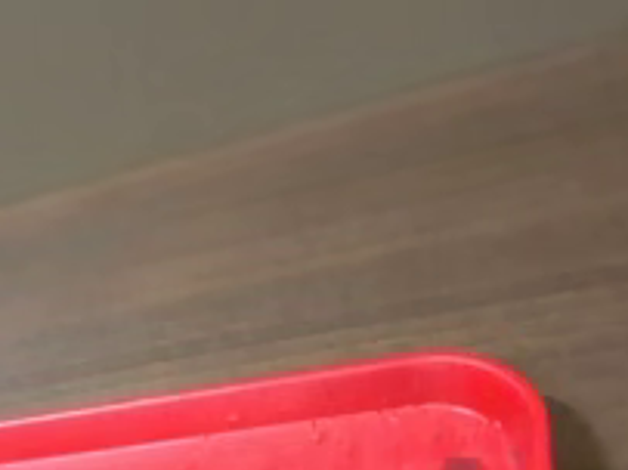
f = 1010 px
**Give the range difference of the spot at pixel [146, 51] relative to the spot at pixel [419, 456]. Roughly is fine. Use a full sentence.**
Relative to the spot at pixel [419, 456], the spot at pixel [146, 51] is further back by 26 cm.

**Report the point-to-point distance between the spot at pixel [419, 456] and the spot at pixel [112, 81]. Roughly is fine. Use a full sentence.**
distance from the spot at pixel [419, 456] to the spot at pixel [112, 81] is roughly 37 cm

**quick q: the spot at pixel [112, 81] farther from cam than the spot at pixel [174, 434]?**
yes

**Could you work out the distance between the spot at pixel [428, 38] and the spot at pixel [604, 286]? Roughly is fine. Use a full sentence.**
As the crow flies, the spot at pixel [428, 38] to the spot at pixel [604, 286] is 24 cm.

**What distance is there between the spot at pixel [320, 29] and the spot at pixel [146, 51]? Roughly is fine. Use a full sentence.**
From the spot at pixel [320, 29] to the spot at pixel [146, 51] it is 11 cm.

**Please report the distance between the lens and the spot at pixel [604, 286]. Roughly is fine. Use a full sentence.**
The camera is separated from the spot at pixel [604, 286] by 41 cm.

